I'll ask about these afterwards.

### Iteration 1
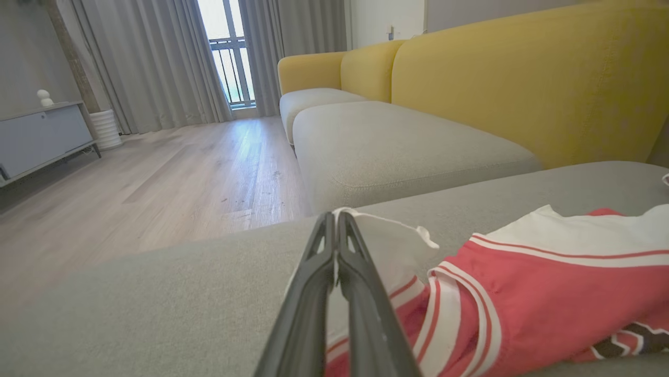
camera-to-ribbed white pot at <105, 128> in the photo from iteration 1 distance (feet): 7.9
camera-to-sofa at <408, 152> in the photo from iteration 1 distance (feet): 2.1

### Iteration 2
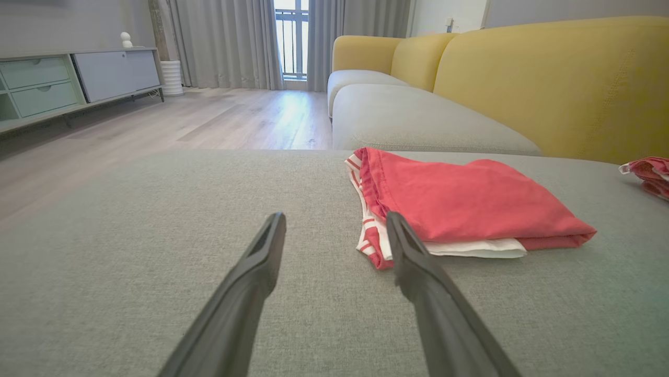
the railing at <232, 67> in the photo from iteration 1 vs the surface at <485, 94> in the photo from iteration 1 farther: railing at <232, 67> in the photo from iteration 1
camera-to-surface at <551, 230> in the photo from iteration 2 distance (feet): 0.7

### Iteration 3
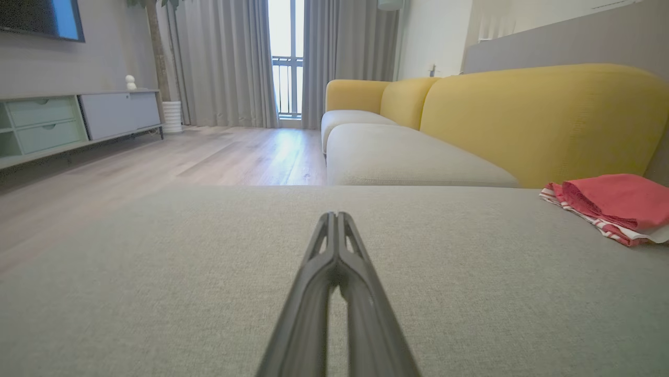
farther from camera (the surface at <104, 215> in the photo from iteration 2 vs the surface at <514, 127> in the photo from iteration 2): surface at <514, 127> in the photo from iteration 2
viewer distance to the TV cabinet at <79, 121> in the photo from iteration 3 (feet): 5.5

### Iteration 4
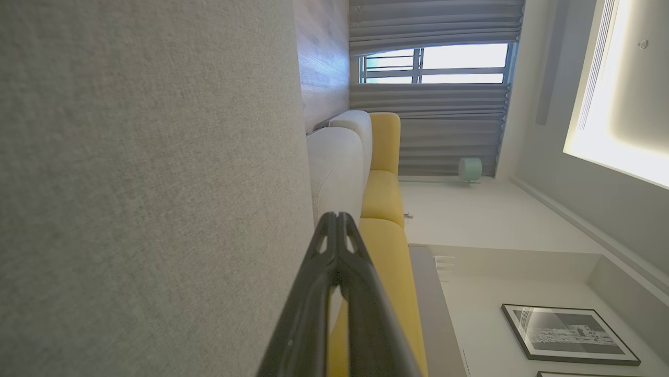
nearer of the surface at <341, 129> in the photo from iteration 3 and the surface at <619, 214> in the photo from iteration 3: surface at <619, 214> in the photo from iteration 3
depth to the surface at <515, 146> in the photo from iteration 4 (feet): 9.5
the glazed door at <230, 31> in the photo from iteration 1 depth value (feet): 10.0
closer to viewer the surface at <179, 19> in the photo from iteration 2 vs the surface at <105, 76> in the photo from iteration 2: surface at <105, 76> in the photo from iteration 2
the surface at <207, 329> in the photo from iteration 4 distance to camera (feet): 0.6
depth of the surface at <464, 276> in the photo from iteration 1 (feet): 0.7
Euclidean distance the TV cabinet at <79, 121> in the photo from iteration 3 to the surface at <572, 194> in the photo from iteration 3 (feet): 8.4
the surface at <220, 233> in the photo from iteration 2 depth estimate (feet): 0.8
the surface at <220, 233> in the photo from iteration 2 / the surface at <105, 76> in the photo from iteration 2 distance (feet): 8.0
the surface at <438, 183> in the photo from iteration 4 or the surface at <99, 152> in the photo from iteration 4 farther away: surface at <438, 183> in the photo from iteration 4
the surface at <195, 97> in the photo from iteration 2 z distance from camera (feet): 9.2
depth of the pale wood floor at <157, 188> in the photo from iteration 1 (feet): 4.9
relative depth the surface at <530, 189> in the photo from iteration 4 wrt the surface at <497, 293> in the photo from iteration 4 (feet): 2.8
